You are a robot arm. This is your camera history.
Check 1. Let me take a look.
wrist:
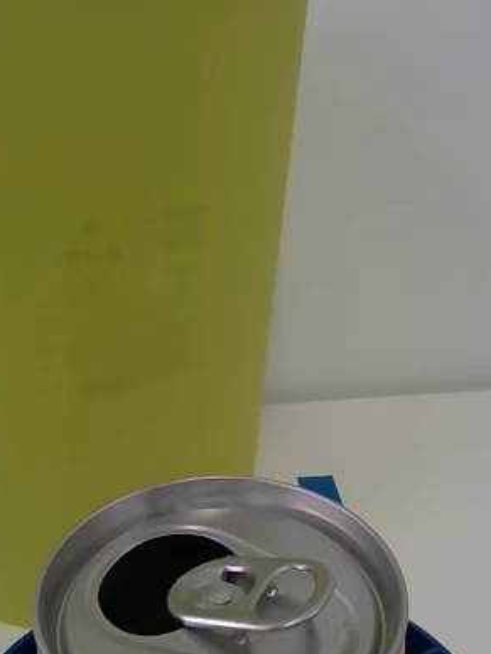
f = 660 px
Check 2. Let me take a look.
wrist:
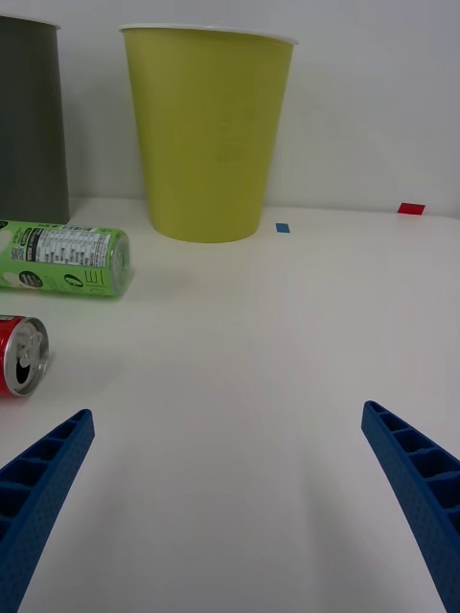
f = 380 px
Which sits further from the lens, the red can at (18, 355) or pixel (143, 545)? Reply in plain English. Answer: Of pixel (143, 545) and the red can at (18, 355), the more remote from the camera is the red can at (18, 355).
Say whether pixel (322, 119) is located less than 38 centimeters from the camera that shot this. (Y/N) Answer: N
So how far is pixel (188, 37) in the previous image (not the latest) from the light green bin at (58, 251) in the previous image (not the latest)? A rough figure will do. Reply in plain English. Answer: Taking depth into account, pixel (188, 37) in the previous image (not the latest) and the light green bin at (58, 251) in the previous image (not the latest) are 6 centimeters apart.
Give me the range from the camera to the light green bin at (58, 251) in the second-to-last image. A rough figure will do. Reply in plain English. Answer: The estimated depth of the light green bin at (58, 251) in the second-to-last image from the camera is 18 centimeters.
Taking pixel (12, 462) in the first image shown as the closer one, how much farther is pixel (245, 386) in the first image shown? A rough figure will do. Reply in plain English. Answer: Relative to the camera, pixel (245, 386) in the first image shown is deeper than pixel (12, 462) in the first image shown by 4 centimeters.
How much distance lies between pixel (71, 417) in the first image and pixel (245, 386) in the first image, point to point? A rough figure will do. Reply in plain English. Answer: A straight line from pixel (71, 417) in the first image to pixel (245, 386) in the first image would be 7 centimeters long.
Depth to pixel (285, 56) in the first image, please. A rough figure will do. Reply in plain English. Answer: The range from the camera to pixel (285, 56) in the first image is 21 centimeters.
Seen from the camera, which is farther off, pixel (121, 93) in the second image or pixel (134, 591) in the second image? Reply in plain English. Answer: Of pixel (121, 93) in the second image and pixel (134, 591) in the second image, the one farther from the camera is pixel (121, 93) in the second image.
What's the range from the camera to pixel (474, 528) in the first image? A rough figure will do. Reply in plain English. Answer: The estimated depth of pixel (474, 528) in the first image from the camera is 30 centimeters.
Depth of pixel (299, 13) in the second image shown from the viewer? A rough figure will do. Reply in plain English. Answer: Pixel (299, 13) in the second image shown lies at roughly 50 centimeters from the camera.
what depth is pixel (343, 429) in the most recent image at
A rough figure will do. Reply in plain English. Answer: The scene depth at pixel (343, 429) in the most recent image is 25 centimeters.
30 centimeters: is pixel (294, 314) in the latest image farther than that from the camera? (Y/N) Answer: Y
